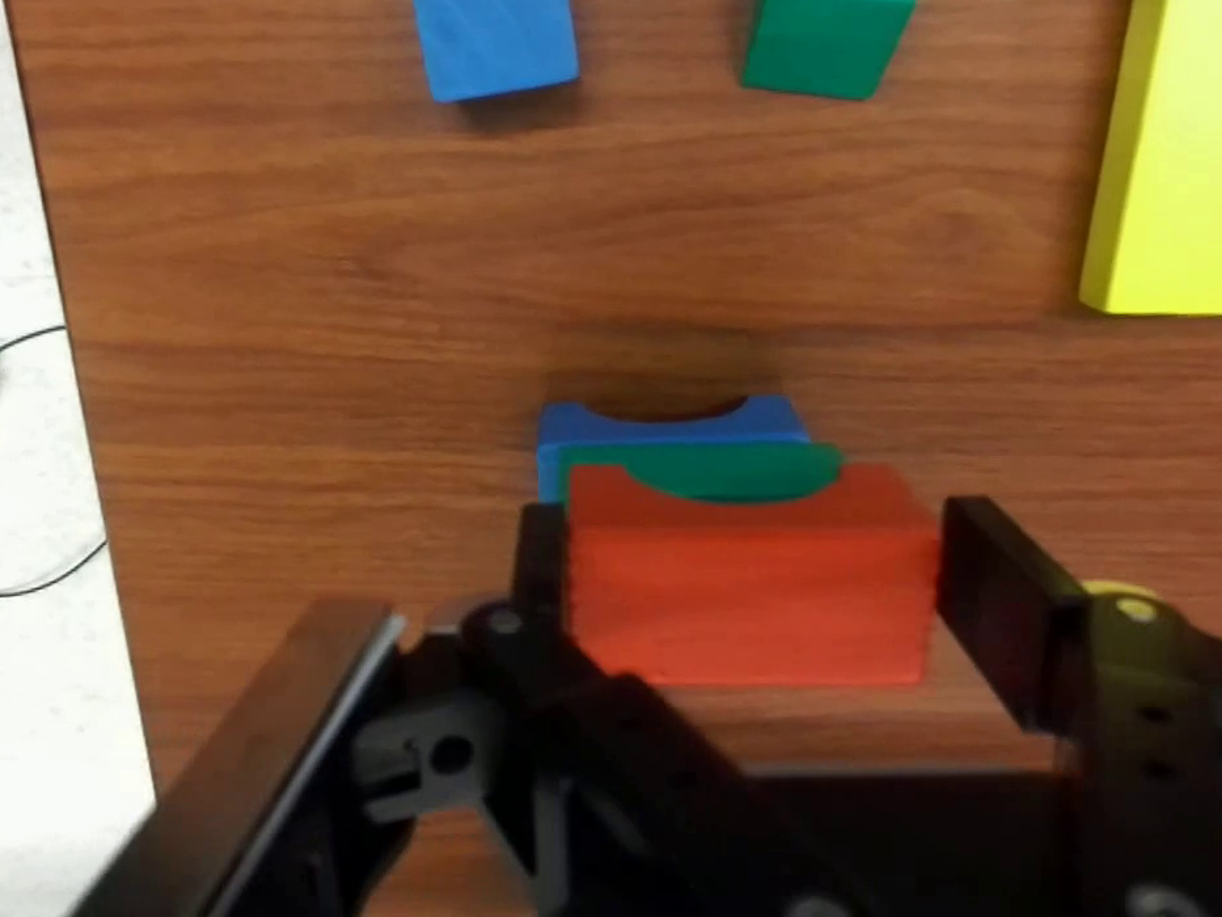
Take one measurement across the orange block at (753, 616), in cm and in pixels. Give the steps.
Physical span ≈ 3.1 cm
Edges: (753, 503), (753, 684)
Apparent span = 684 − 503 = 181 px
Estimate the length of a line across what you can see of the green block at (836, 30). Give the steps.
Physical span ≈ 3.0 cm
Edges: (755, 21), (899, 38)
Apparent span = √((899 − 755)² + (38 − 21)²) = 145 px
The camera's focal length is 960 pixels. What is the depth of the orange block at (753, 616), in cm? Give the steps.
Depth = focal length × physical span / apparent span = 960 × 3.1 / 181 = 16.4 cm
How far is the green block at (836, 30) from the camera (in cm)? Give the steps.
Depth = focal length × physical span / apparent span = 960 × 3.0 / 145 = 19.9 cm
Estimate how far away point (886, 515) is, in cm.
16.7
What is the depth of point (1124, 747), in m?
0.090
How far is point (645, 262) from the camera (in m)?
0.233
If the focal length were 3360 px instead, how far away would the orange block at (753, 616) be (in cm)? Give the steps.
Depth = focal length × physical span / apparent span = 3360 × 3.1 / 181 = 57.5 cm
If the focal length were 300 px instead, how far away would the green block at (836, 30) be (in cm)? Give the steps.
Depth = focal length × physical span / apparent span = 300 × 3.0 / 145 = 6.2 cm
